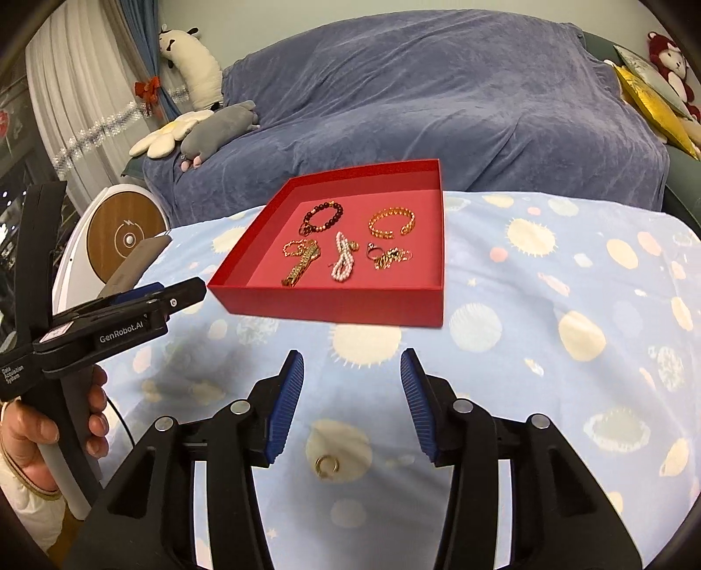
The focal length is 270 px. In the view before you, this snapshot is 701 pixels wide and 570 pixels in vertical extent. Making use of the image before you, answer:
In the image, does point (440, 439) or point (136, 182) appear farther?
point (136, 182)

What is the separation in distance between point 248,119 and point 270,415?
1.416m

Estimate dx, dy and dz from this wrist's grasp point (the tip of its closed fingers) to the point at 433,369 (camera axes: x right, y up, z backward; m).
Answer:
(0.063, -0.029, -0.067)

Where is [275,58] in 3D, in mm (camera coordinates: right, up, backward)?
(-413, 1237, -1045)

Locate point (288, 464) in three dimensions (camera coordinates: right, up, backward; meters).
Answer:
(-0.047, -0.135, -0.166)

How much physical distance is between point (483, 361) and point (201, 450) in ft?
0.645

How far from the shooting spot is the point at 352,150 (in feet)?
2.440

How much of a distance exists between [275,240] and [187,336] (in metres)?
0.184

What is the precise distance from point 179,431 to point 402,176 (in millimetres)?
384

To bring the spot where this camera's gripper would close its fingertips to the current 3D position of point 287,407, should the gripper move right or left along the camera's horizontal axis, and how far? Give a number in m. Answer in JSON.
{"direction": "left", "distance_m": 0.024}

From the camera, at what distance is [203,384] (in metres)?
0.230

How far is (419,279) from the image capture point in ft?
0.853

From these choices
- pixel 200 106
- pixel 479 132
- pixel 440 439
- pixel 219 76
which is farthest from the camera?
pixel 200 106

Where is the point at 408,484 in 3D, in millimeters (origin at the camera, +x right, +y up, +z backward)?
(38, -132, -139)

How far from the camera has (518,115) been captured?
0.588 metres

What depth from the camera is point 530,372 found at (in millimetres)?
168

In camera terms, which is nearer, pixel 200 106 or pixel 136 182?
pixel 136 182

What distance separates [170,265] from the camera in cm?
42.0

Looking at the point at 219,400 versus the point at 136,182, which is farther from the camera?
the point at 136,182

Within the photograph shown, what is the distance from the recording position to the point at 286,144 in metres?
0.824

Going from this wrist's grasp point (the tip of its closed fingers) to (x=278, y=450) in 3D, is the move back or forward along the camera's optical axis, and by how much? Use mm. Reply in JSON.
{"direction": "back", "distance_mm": 58}

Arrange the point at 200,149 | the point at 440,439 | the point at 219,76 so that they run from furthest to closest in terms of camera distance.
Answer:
the point at 219,76 > the point at 200,149 > the point at 440,439

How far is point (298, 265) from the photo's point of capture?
1.043 ft

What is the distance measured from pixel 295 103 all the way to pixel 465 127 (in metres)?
0.845

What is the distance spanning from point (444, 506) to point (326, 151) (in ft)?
2.829

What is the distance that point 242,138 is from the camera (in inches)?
40.38

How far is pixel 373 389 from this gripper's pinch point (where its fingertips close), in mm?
82
